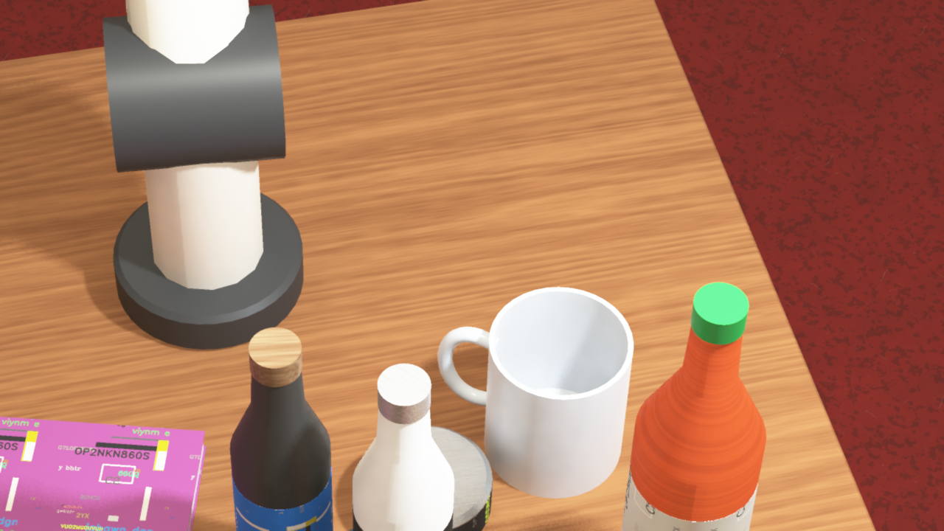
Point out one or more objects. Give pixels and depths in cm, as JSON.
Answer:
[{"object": "bottle", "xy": [699, 431], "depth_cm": 137.1}]

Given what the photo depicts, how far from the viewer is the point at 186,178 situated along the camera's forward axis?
1586 mm

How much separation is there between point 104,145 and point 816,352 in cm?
100.0

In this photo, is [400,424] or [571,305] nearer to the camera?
[400,424]

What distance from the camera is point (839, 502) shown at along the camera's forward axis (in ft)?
5.278

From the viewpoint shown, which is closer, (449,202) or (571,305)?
(571,305)

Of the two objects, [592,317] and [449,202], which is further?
[449,202]

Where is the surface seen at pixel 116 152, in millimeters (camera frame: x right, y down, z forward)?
(-224, -71, 1538)

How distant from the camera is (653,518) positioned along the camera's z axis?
4.679 feet

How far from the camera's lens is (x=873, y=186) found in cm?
271.4

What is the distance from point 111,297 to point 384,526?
0.369 m

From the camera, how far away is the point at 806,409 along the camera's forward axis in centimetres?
165.9

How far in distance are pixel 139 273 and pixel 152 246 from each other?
2.6 centimetres

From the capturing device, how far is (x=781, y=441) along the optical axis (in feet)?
5.382

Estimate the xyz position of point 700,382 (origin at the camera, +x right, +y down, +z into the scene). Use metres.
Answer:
(0.127, 0.065, 1.353)

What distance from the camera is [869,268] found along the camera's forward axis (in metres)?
2.635

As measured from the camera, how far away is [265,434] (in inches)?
55.86

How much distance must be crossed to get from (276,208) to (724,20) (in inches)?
49.95
